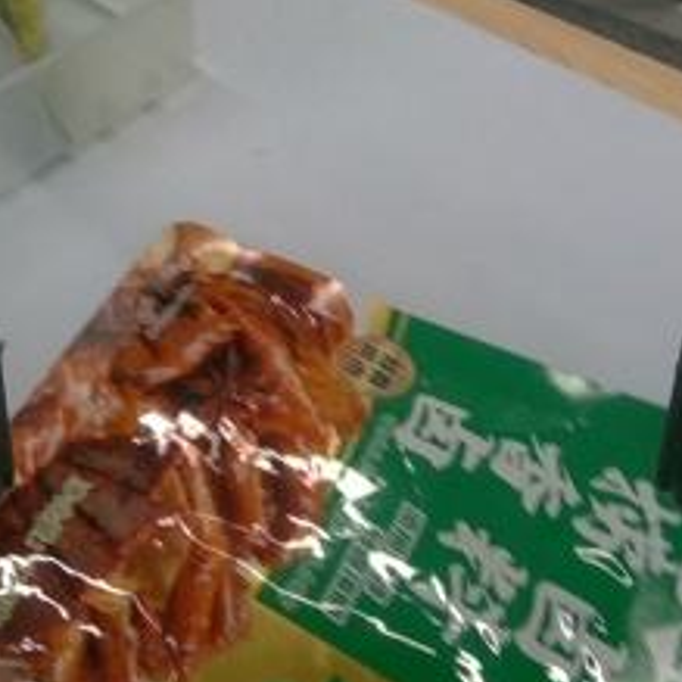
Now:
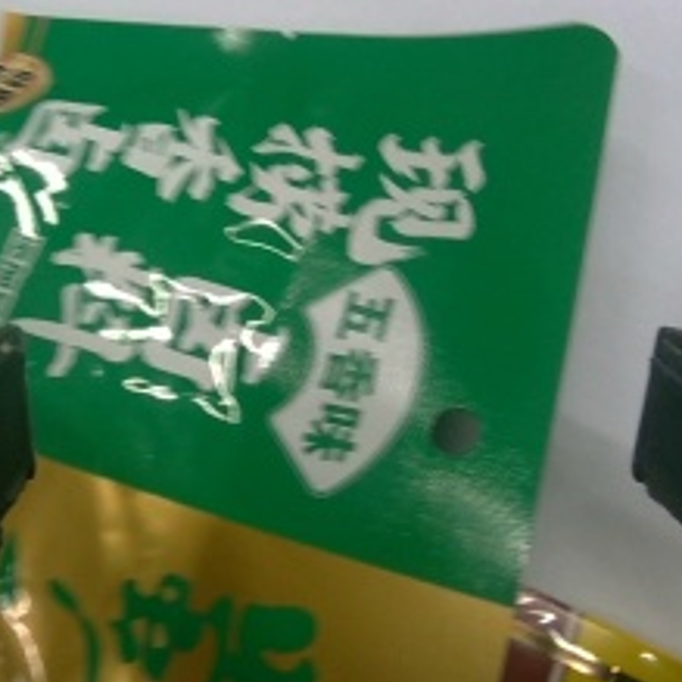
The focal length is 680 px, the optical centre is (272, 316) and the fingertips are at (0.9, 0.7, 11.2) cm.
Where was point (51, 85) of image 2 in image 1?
[415, 377]
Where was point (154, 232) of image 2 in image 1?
[518, 535]
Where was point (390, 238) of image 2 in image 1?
out of view
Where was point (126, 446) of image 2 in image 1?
out of view
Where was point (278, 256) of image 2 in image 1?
[618, 583]
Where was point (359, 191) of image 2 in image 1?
out of view
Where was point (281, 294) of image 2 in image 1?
[623, 616]
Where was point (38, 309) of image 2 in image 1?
[429, 580]
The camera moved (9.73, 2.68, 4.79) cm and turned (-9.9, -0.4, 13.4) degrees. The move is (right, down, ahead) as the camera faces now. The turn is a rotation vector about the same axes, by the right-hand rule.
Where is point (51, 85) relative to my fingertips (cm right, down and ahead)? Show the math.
Match in image 1: (415, 377)
Lens distortion: small
Corrected for the turn = (415, 377) rotated by (9.9, 0.4, -13.4) degrees = (417, 225)
Shift in x = 417 - 51 = 366 px
Pixels from centre = 417 - 272 = 145 px
Depth = (focal length · move right - pixels from centre · move ahead) / shift = (680 · 9.73 - 145 · 4.79) / 366 = (6616.4 - 694.55) / 366 = 5921.85 / 366 = 16.2 cm
Right of the camera = (x - centre x) · depth / focal length = (51 - 272) · 16.2 / 680 = -5.3 cm
Down from the camera = (y - centre y) · depth / focal length = (85 - 316) · 16.2 / 680 = -5.5 cm
Offset = (right, down, depth) - fingertips = (-5.3, -5.5, 16.2) - (0.9, 0.7, 11.2) = (-6.2, -6.2, 5.0) cm
Is that point where the fingertips would close? no
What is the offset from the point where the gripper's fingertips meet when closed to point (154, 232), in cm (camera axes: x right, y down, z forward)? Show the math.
Match in image 1: (518, 535)
Lens distortion: small
Corrected for the turn = (518, 535) rotated by (9.9, 0.4, -13.4) degrees = (545, 352)
Shift in x = 545 - 154 = 391 px
Pixels from centre = 545 - 272 = 273 px
Depth = (focal length · move right - pixels from centre · move ahead) / shift = (680 · 9.73 - 273 · 4.79) / 391 = (6616.4 - 1307.67) / 391 = 5308.73 / 391 = 13.6 cm
Right of the camera = (x - centre x) · depth / focal length = (154 - 272) · 13.6 / 680 = -2.4 cm
Down from the camera = (y - centre y) · depth / focal length = (232 - 316) · 13.6 / 680 = -1.7 cm
Offset = (right, down, depth) - fingertips = (-2.4, -1.7, 13.6) - (0.9, 0.7, 11.2) = (-3.3, -2.4, 2.4) cm
Is that point where the fingertips would close? no
